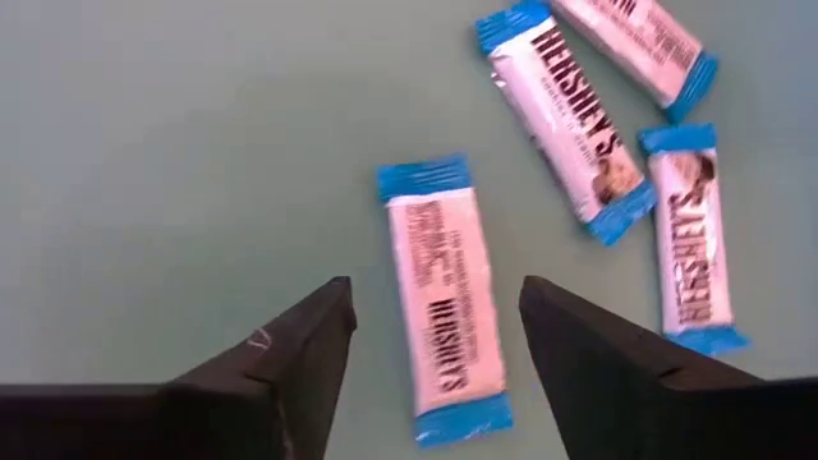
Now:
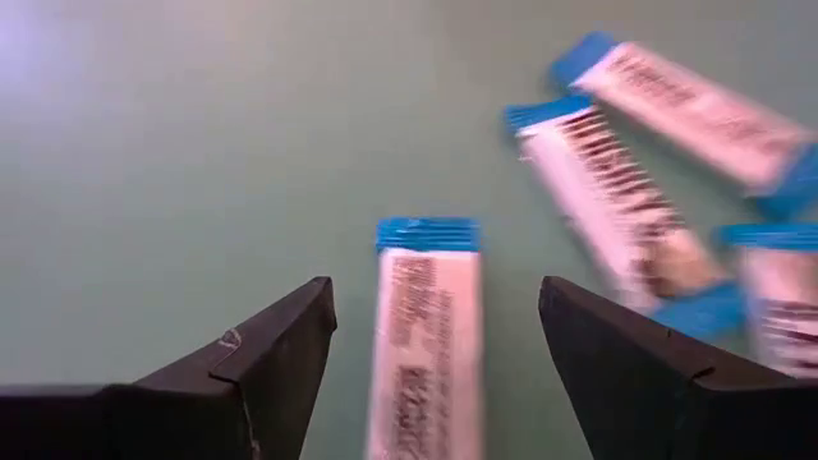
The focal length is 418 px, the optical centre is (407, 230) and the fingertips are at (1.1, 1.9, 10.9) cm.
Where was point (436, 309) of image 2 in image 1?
[449, 247]
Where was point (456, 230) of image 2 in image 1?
[451, 168]
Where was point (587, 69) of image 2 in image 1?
out of view
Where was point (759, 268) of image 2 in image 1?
[666, 169]
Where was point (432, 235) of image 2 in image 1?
[430, 176]
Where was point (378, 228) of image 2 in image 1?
[380, 177]
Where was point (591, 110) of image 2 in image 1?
[551, 25]
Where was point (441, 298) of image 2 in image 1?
[451, 236]
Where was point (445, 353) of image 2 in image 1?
[463, 282]
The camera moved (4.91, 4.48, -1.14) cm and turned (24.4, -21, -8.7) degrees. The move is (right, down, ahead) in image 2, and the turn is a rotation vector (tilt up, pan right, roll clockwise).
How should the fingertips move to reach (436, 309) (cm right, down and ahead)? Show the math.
Match in image 1: (449, 247)
Lens distortion: small
With the camera's turn undone = (449, 247) rotated by (-24.4, 21, 8.7) degrees = (617, 479)
Parallax in x = 617 − 436 = 181 px
Pixels from centre = 617 − 407 = 210 px
Depth = (focal length × move right − pixels from centre × move ahead) ÷ parallax = (418 × 4.91 − 210 × (-1.14)) ÷ 181 = (2052.38 − (-239.4)) ÷ 181 = 2291.78 ÷ 181 = 12.7 cm
Right of the camera = (x − centre x) × depth ÷ focal length = (436 − 407) × 12.7 ÷ 418 = 0.9 cm
Down from the camera = (y − centre y) × depth ÷ focal length = (309 − 230) × 12.7 ÷ 418 = 2.4 cm
Offset = (right, down, depth) − fingertips = (0.9, 2.4, 12.7) − (1.1, 1.9, 10.9) = (-0.2, 0.5, 1.8) cm
Between the fingers? maybe
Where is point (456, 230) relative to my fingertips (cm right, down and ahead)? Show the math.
Match in image 1: (451, 168)
Lens distortion: small
With the camera's turn undone = (451, 168) rotated by (-24.4, 21, 8.7) degrees = (622, 377)
Parallax in x = 622 − 456 = 166 px
Pixels from centre = 622 − 407 = 215 px
Depth = (focal length × move right − pixels from centre × move ahead) ÷ parallax = (418 × 4.91 − 215 × (-1.14)) ÷ 166 = (2052.38 − (-245.1)) ÷ 166 = 2297.48 ÷ 166 = 13.8 cm
Right of the camera = (x − centre x) × depth ÷ focal length = (456 − 407) × 13.8 ÷ 418 = 1.6 cm
Down from the camera = (y − centre y) × depth ÷ focal length = (230 − 230) × 13.8 ÷ 418 = 0.0 cm
Offset = (right, down, depth) − fingertips = (1.6, 0.0, 13.8) − (1.1, 1.9, 10.9) = (0.5, -1.9, 2.9) cm
Between the fingers? no
